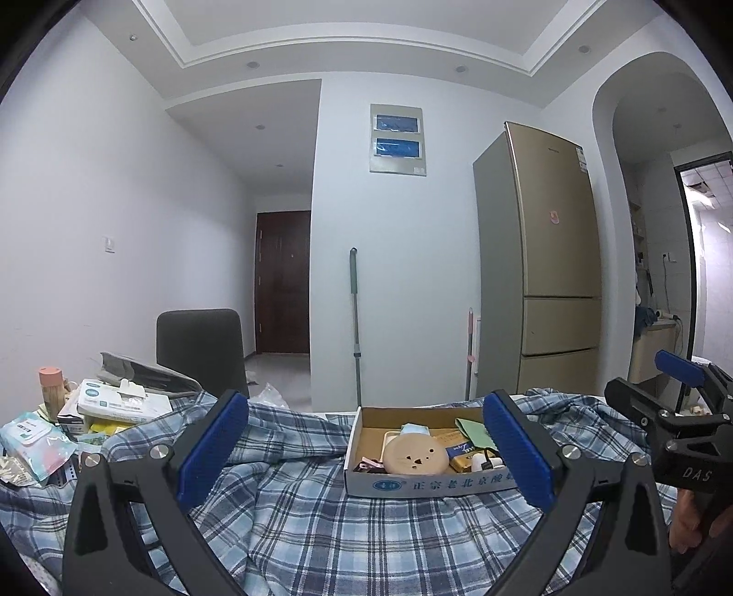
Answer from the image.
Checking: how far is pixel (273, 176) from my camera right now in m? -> Roughly 3.26 m.
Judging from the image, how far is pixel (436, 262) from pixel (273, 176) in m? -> Roughly 2.82 m.
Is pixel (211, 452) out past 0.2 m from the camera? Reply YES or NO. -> NO
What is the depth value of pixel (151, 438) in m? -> The depth is 0.23 m.
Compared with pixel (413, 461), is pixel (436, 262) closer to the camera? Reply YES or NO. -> NO
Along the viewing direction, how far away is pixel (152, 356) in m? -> 1.61 m.
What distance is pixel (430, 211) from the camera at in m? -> 1.47 m or so.
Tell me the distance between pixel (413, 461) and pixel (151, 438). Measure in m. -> About 0.32 m, straight-line.
